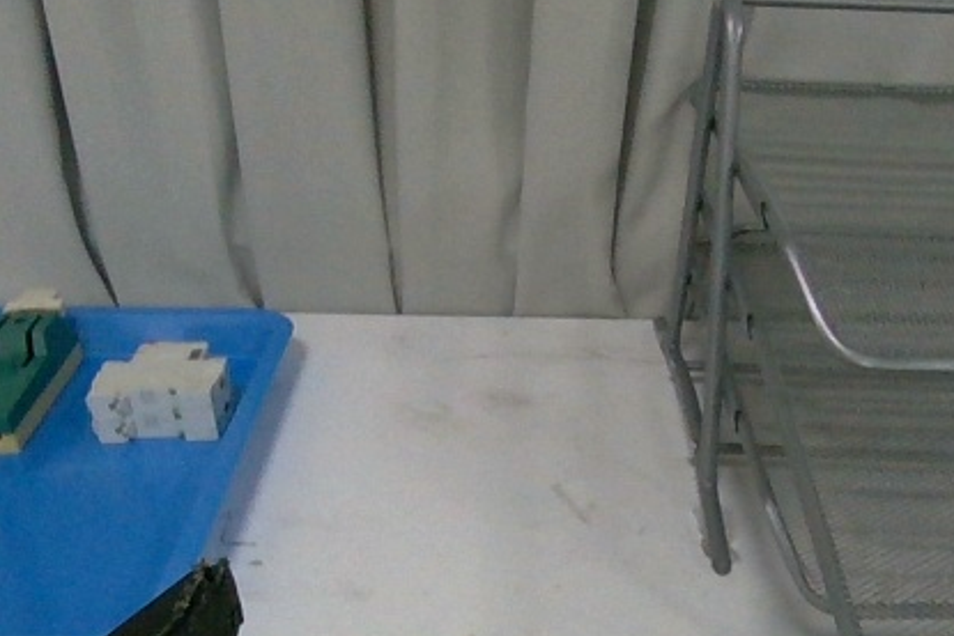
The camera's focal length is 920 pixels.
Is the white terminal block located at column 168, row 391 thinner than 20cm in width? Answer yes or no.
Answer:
Yes
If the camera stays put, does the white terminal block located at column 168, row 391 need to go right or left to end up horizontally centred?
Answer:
Right
